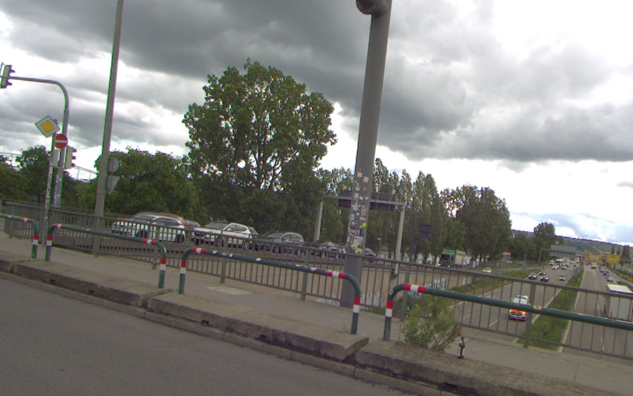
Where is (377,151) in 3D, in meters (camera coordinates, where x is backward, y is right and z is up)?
(-9.37, 1.19, 0.87)

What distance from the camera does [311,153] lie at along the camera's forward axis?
2067 inches

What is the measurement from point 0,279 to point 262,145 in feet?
181

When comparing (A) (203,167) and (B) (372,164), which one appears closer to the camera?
(B) (372,164)

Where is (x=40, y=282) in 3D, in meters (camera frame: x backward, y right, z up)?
(-8.64, -4.57, -1.37)

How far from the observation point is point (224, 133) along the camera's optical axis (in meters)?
50.3

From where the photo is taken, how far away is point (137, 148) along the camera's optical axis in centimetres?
4297

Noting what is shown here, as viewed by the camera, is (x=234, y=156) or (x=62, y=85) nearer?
(x=62, y=85)

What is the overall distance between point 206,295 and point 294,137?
1860 inches

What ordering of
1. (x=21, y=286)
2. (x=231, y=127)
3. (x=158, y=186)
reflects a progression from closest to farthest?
(x=21, y=286)
(x=158, y=186)
(x=231, y=127)

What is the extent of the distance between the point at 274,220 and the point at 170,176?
13.7 meters

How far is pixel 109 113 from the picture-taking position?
21818 millimetres

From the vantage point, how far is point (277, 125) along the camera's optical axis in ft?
171

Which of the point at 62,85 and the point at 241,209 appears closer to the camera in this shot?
the point at 62,85

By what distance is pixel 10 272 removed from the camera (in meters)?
9.16

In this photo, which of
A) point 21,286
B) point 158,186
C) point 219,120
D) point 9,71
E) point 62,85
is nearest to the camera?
point 21,286

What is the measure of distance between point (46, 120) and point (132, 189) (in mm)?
28316

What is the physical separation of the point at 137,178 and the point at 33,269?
33.7 m

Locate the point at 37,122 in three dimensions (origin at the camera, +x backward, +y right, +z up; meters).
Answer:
(-13.46, -6.99, 1.80)

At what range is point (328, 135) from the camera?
55.0m

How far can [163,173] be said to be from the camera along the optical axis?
40997mm

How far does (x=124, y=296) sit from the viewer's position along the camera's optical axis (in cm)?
754

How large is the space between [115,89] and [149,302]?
55.3 feet
